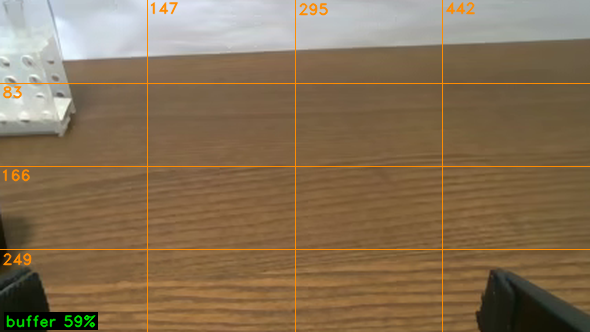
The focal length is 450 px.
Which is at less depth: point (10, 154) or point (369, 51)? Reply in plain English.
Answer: Point (10, 154) is closer to the camera.
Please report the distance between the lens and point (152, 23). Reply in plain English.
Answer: It's 567 mm away.
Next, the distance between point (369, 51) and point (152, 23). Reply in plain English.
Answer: About 288 mm apart.
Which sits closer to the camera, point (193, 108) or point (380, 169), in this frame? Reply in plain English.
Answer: It looks like point (380, 169) is nearer.
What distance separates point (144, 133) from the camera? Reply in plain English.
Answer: I'd say 443 mm.
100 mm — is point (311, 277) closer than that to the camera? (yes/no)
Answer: no
